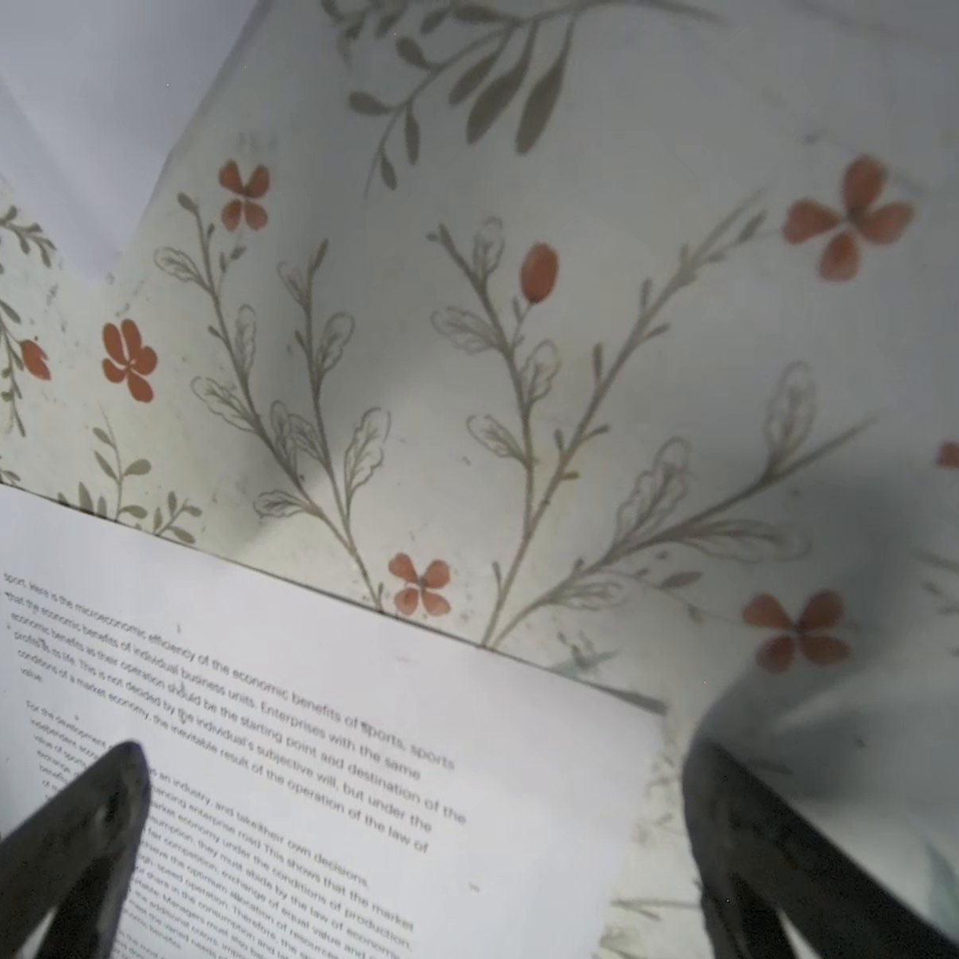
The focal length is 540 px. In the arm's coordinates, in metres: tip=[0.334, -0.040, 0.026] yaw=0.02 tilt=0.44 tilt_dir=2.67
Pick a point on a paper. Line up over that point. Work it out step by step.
Paper: at (400, 790)
Going straight down, the gripper lands at: (448, 704)
Gap right in the image ≈ -0.012 m
Gap up in the image ≈ -0.026 m
Image right, in the arm's axes = (cos(yaw), sin(yaw)) = (cos(0.02), sin(0.02)) = (1.000, 0.020)
Image up, in the arm's axes = (-sin(yaw), cos(yaw)) = (-0.020, 1.000)
Move = gap right * image right + gap up * image up = -0.012 * (1.000, 0.020) + (-0.026) * (-0.020, 1.000) = (-0.011, -0.026) m
New position = tip + move = (0.334, -0.040) + (-0.011, -0.026) = (0.323, -0.066) m
Distance to move = sqrt((-0.011)^2 + (-0.026)^2) = 0.028 m
Lined up already (within 0.02 m)? 0.028 >= 0.02, so no
